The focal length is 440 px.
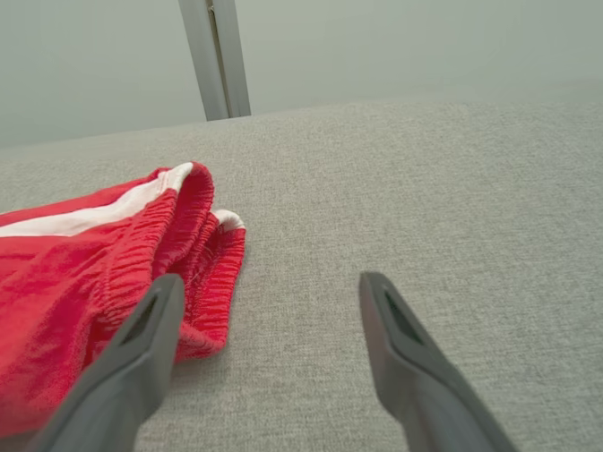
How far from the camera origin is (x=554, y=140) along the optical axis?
0.316 metres

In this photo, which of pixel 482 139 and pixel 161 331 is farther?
pixel 482 139

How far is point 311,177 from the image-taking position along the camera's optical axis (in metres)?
0.297

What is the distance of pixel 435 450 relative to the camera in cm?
6.7

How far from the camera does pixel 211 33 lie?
651mm

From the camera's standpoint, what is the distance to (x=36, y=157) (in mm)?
376

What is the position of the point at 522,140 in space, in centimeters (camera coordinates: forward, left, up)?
(31.9, -15.0, 5.7)

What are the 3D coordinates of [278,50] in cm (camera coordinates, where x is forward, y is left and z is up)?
(67.1, 3.5, 26.1)

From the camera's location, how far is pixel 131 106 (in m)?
0.696

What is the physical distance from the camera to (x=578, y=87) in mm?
402

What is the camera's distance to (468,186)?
0.900ft

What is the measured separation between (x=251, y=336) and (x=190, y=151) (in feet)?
0.665

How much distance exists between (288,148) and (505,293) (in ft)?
0.625

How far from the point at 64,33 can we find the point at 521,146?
0.629 m

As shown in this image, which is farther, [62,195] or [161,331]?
[62,195]

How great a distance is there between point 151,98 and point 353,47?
12.54 inches

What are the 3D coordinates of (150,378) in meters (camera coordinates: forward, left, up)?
(0.080, 0.028, -0.029)

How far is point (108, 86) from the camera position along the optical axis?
675 millimetres

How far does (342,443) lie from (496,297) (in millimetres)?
97

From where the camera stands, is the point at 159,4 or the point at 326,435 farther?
the point at 159,4

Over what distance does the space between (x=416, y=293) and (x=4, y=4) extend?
70.7 centimetres

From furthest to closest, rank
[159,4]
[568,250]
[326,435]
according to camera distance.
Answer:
[159,4]
[568,250]
[326,435]

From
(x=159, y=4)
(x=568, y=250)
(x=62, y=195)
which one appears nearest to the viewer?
(x=568, y=250)
